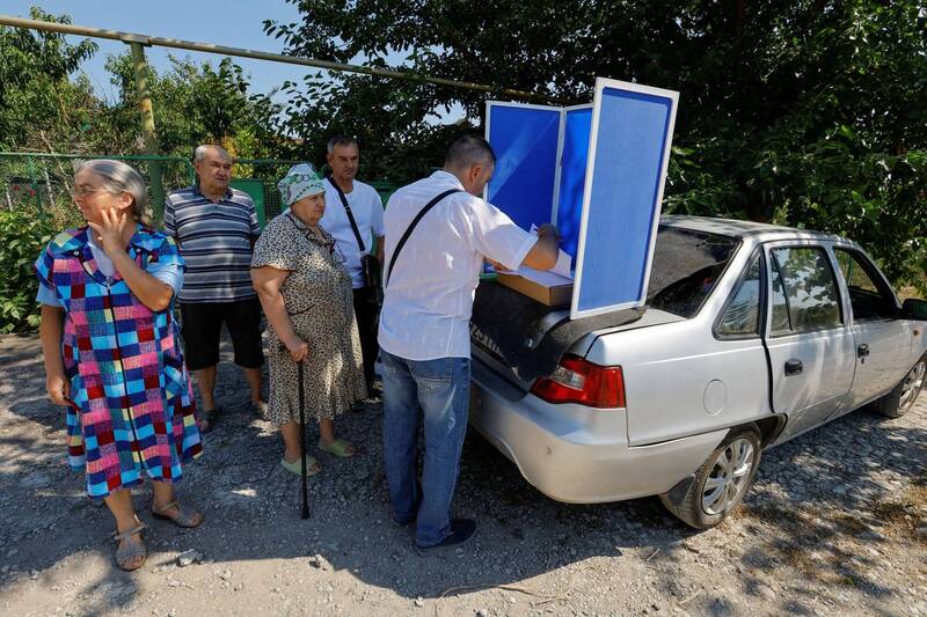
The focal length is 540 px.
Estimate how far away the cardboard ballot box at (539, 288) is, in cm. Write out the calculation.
Edges: (496, 272), (571, 297)
True span ≈ 36.7 cm
Apparent span = √((571 - 496)² + (297 - 272)²) = 79 px
Distance from the camera = focal length · true span / apparent span = 540 · 36.7 / 79 = 250.9 cm
